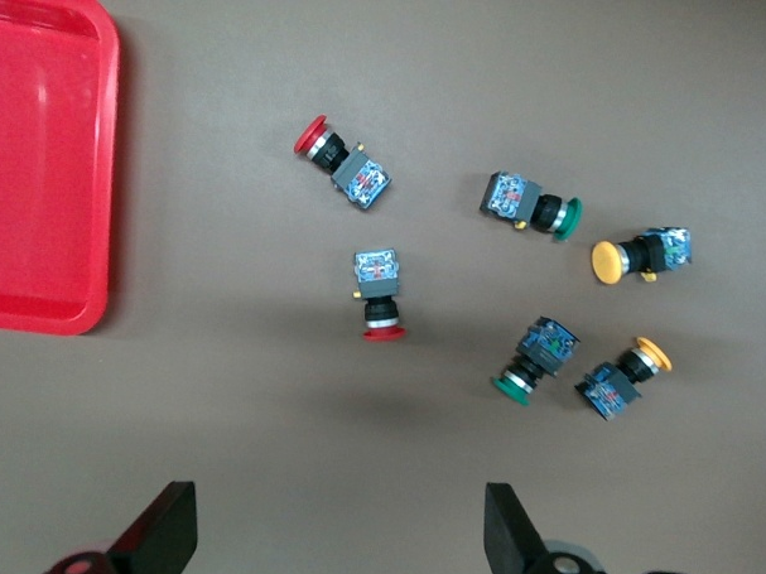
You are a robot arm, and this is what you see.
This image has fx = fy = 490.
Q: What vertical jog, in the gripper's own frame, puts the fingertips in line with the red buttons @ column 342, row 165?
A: Shift 15.5 cm up.
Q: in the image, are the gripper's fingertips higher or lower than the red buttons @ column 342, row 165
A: The gripper's fingertips are lower in the image.
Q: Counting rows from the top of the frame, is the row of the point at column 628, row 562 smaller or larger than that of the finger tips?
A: The row number is larger for the point at column 628, row 562.
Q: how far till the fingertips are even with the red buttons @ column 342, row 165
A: Close to 24.0 cm.
